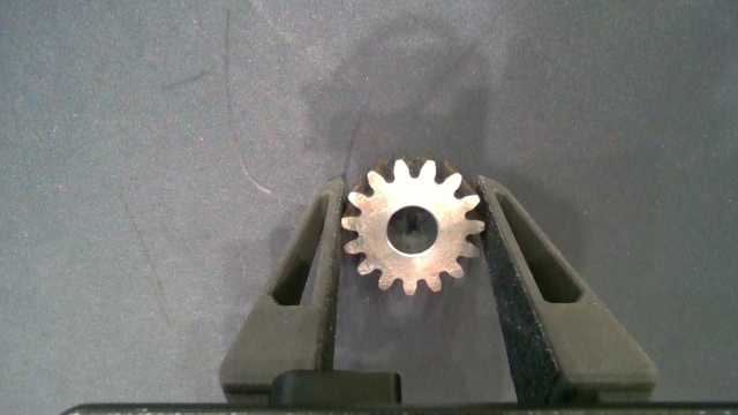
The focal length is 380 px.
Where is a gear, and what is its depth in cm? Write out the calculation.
Location: (408, 261)
Edges: (404, 162), (420, 279)
Span in the image = √((420 − 404)² + (279 − 162)²) = 118 px
Real span ≈ 3.7 cm
Distance = focal length × real span / span in the image = 380 × 3.7 / 118 = 11.9 cm
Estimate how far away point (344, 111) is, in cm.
12.6
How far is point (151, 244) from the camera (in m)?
0.15
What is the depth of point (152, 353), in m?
0.16
